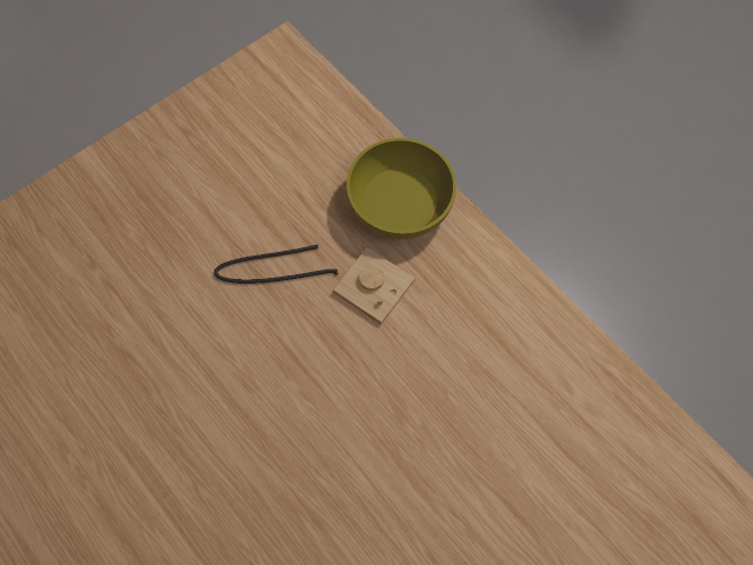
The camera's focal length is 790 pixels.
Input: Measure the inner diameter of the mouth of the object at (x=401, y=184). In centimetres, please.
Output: 13
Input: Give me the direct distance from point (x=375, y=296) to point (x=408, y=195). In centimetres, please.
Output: 15
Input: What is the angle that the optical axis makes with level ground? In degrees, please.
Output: 66
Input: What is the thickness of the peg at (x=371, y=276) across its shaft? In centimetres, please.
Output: 3
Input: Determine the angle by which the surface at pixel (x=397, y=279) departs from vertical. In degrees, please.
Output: 90
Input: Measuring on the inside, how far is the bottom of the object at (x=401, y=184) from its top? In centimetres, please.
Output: 4
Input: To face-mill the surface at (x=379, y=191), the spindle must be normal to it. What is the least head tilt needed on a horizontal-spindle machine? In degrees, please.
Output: 90
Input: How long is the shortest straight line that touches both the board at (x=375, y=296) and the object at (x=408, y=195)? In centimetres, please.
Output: 2
